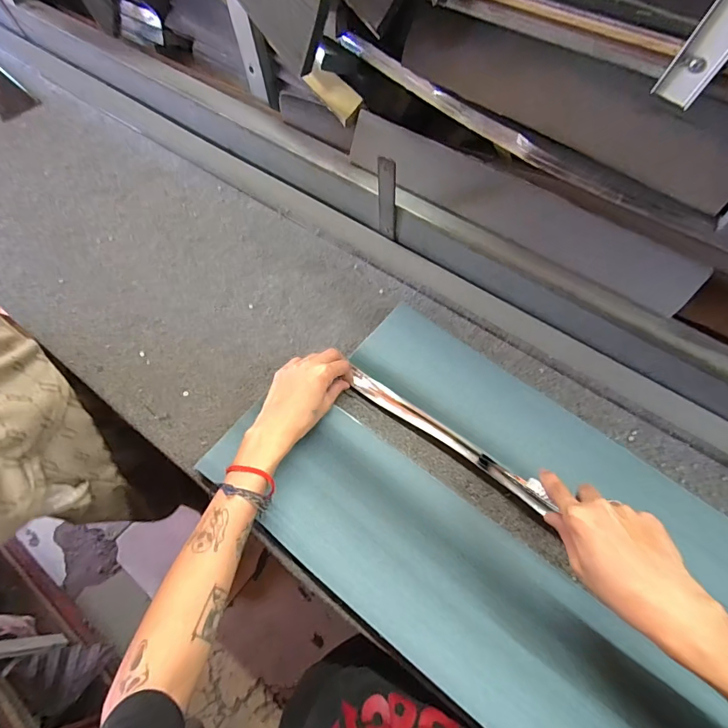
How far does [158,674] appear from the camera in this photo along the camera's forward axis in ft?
0.954

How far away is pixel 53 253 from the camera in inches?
24.54

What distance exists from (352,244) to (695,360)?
44.0 cm

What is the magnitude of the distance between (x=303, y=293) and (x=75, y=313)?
315mm

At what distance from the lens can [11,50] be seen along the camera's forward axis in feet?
2.975

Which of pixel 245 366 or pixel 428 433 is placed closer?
pixel 428 433

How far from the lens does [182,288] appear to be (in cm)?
58.4

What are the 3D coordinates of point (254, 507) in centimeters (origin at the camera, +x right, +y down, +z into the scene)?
(-9.9, 13.0, 37.5)

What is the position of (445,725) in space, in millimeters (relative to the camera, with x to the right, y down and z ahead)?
(72, 320, 366)

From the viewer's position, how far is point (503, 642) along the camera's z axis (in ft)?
1.205

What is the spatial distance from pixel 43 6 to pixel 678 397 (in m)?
1.306

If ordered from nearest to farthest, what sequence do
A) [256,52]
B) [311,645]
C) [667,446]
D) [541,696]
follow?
[541,696]
[667,446]
[256,52]
[311,645]

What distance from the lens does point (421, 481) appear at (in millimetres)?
428

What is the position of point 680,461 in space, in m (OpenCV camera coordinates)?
(0.353, 0.109, 0.463)

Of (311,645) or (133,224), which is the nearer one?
(133,224)

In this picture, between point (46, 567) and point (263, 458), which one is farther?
point (46, 567)

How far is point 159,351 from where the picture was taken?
53.7 centimetres

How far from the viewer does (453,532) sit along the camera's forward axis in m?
0.405

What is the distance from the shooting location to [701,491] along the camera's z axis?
17.60 inches

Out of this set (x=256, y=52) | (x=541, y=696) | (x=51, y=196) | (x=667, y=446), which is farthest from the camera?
(x=51, y=196)

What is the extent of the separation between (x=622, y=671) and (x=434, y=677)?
16.3cm

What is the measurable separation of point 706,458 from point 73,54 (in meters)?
1.231

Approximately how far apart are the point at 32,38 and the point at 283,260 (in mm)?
878
